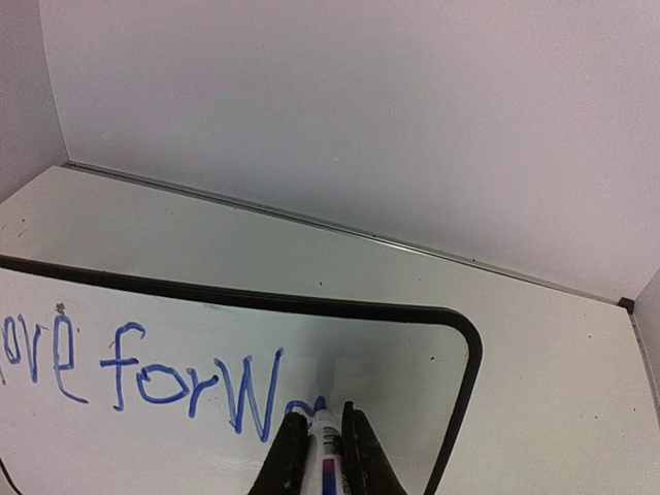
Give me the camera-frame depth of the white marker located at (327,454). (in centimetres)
It's 7 cm away.
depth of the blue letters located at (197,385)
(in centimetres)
13 cm, roughly.
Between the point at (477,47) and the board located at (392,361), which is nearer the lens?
Pretty sure it's the board located at (392,361).
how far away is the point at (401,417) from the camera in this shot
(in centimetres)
That's 13 cm.
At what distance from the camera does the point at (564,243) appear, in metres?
Somewhere near 0.43 m.
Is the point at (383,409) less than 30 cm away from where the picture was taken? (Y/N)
Y
